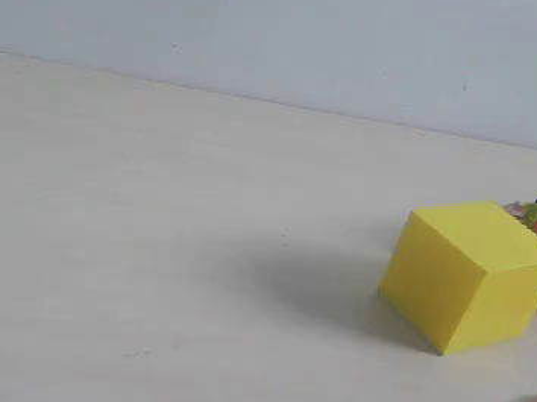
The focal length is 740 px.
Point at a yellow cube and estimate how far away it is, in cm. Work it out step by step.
Position in the image: (471, 272)
Edge pixels: (400, 238), (531, 315)
Size in pixels = sqrt((531 - 400)^2 + (315 - 238)^2) = 152 px
Physical size ≈ 8.4 cm
Distance = focal length * physical size / size in pixels = 740 * 8.4 / 152 = 40.9 cm
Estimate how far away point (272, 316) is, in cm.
41.6
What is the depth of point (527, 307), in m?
0.42
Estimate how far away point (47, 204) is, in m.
0.47
